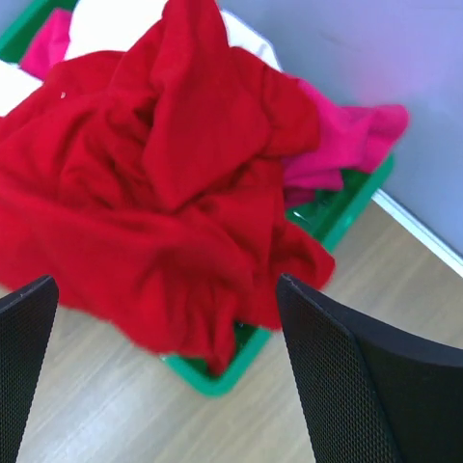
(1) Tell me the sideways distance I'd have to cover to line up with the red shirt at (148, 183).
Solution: 13 mm to the left
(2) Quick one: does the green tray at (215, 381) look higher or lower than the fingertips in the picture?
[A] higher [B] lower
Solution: [B]
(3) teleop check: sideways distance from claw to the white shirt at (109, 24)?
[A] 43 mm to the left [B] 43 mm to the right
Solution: [A]
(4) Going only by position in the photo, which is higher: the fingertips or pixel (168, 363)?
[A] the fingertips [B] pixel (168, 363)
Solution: [A]
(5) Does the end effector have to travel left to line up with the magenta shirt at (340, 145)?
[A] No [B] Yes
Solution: [A]
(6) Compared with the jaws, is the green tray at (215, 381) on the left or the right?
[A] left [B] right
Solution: [B]
